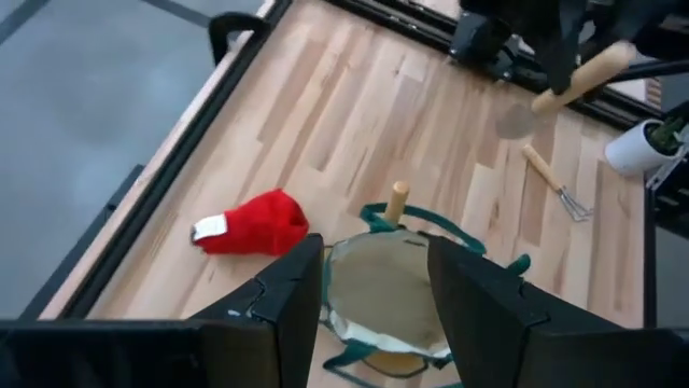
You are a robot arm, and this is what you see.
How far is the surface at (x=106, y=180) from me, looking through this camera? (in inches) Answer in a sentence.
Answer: The range from the camera to the surface at (x=106, y=180) is 53.3in.
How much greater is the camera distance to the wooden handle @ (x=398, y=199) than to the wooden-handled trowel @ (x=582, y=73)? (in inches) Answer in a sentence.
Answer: The additional distance from the camera to the wooden handle @ (x=398, y=199), beyond the wooden-handled trowel @ (x=582, y=73), is 4.6in.
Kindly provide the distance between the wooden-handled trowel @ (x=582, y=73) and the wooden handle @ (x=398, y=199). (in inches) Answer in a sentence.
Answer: The Euclidean distance from the wooden-handled trowel @ (x=582, y=73) to the wooden handle @ (x=398, y=199) measures 7.1in.
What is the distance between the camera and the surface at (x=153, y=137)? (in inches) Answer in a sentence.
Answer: From the lens, the surface at (x=153, y=137) is about 57.4in away.
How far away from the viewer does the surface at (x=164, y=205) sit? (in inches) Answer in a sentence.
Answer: The distance between the lens and the surface at (x=164, y=205) is 18.9in.
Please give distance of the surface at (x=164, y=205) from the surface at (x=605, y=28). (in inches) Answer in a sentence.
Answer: The Euclidean distance from the surface at (x=164, y=205) to the surface at (x=605, y=28) measures 20.2in.
